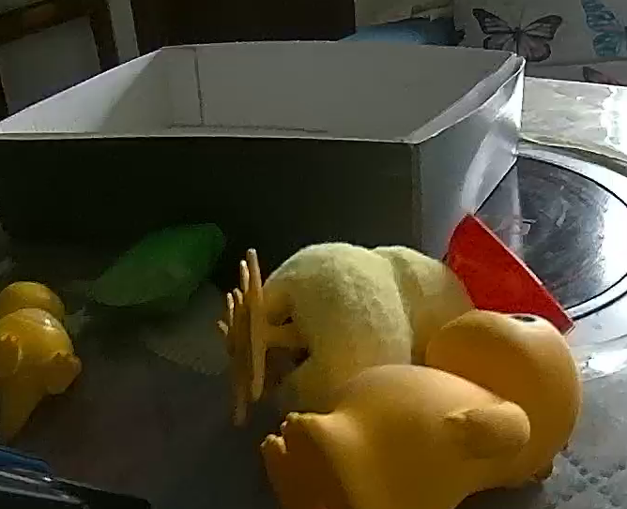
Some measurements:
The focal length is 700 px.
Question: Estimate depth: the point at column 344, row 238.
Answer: 29.5 cm

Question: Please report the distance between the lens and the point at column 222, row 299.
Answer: 31.6 cm

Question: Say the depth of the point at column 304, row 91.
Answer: 48.0 cm

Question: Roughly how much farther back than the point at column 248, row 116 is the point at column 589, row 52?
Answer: 99.4 cm

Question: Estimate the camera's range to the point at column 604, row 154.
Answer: 42.8 cm

